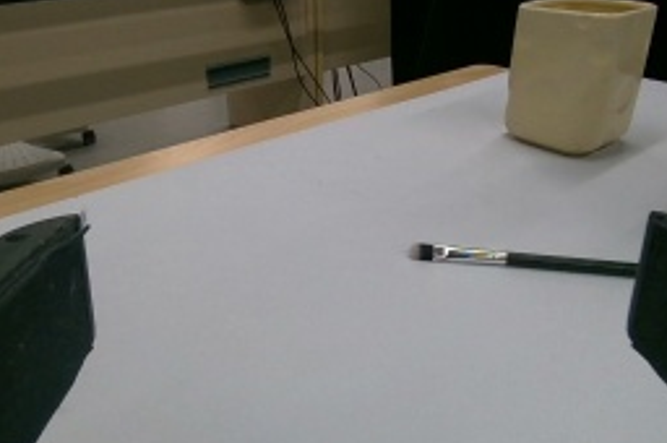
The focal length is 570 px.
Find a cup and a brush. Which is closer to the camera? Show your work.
Cup: at (582, 71), depth ≈ 41.1 cm
Brush: at (530, 261), depth ≈ 31.5 cm
Compare the depths: 31.5 < 41.1
Answer: brush
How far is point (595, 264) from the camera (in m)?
0.31
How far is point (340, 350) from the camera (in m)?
0.26
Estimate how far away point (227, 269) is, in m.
0.33
